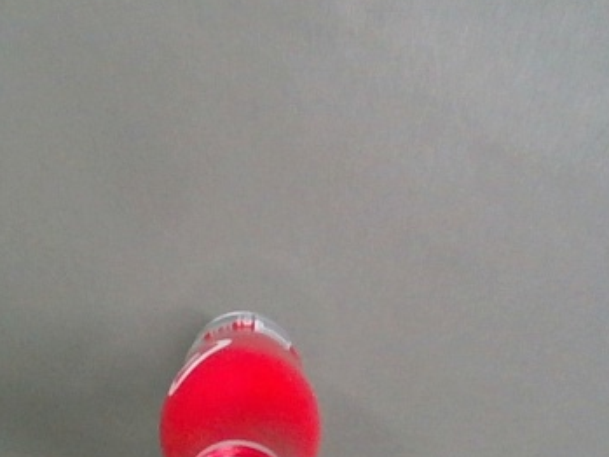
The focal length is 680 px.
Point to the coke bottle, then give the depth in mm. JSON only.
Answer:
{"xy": [238, 424], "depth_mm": 166}

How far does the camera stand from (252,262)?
38.4 cm

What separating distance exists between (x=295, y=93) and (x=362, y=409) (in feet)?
0.608

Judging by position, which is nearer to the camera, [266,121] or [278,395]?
[278,395]

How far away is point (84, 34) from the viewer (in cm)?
37.3

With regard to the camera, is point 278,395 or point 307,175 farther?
point 307,175

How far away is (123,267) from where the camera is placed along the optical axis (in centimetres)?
38.2

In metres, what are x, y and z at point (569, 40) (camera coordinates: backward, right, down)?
(-0.383, 0.144, -0.102)

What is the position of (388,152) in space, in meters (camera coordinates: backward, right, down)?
(-0.383, 0.046, -0.042)

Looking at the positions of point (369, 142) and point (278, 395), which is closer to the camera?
point (278, 395)

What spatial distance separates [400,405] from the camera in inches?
15.46

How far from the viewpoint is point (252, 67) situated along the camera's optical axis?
377mm

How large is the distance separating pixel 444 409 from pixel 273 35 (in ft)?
0.770

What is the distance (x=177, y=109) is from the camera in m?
0.377

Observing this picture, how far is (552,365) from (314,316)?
0.142 metres

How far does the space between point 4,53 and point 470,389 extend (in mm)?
327

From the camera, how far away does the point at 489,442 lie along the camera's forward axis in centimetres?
39.7

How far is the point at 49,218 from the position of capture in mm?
378
